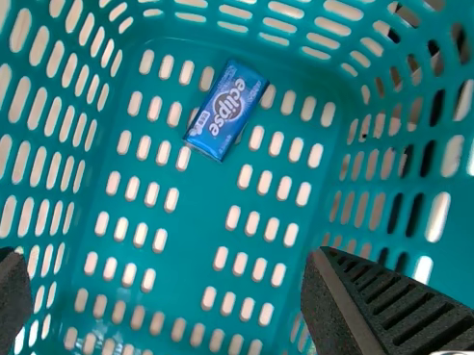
Input: If the hand sits mid-frame, which side of it, right or left, has more room to spare because of the basket at (39, 114)?
Output: Right
Input: To keep the part of the basket at (39, 114) in the shot while discarding one half, left or right, which half goes?
Output: Right
